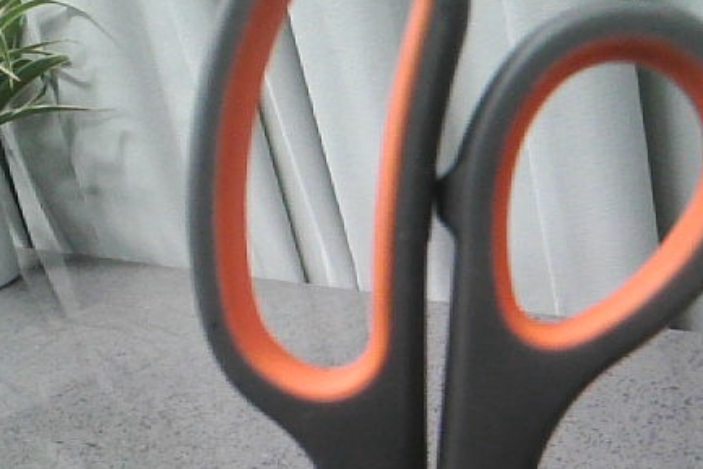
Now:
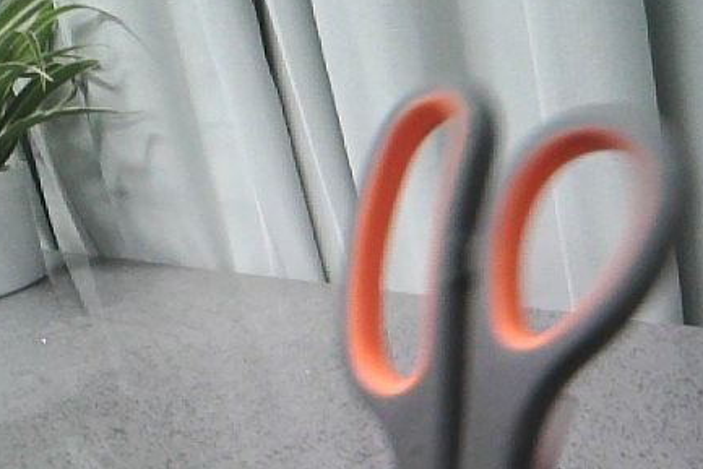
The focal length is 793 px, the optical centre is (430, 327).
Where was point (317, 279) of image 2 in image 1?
[296, 280]
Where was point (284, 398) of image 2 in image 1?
hidden
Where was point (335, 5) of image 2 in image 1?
[310, 1]
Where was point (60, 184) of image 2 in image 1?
[33, 182]
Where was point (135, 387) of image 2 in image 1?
[110, 397]
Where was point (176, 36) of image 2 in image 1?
[147, 31]
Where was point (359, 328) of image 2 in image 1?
moved
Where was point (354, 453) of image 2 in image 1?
out of view
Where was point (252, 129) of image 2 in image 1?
hidden
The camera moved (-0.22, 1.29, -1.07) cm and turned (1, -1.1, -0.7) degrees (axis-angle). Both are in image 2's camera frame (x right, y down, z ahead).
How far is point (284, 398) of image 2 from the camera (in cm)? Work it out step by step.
Same point in image 1: hidden, so can't triangulate
Depth by eye ≈ 48.5 cm
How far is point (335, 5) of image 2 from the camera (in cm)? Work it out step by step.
Same point in image 1: (310, 1)
Lens distortion: small
Corrected for the turn = (310, 1) rotated by (-1, 1.1, 0.7) degrees = (330, 17)
Parallax in y = 17 − 5 = 12 px
Pixels from centre = 17 − 327 = -310 px
Depth = (focal length × move down − pixels from centre × move ahead) / parallax = (793 × 1.29 − (-310) × (-1.07)) / 12 = (1022.97 − 331.7) / 12 = 691.27 / 12 = 57.6 cm
